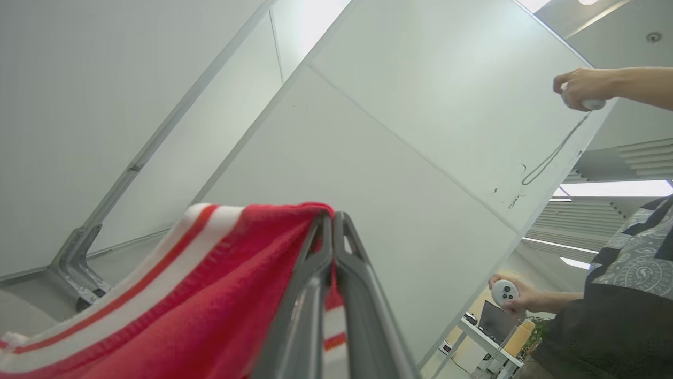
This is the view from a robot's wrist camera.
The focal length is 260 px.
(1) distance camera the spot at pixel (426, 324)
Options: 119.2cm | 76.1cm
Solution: 76.1cm
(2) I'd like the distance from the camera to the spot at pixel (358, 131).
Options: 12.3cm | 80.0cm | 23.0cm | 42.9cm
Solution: 80.0cm
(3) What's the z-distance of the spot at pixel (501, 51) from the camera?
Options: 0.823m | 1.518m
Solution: 0.823m
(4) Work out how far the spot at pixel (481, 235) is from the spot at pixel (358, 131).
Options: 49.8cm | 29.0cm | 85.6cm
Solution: 49.8cm
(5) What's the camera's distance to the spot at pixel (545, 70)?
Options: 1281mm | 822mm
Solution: 822mm
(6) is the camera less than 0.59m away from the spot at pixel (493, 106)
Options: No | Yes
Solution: No
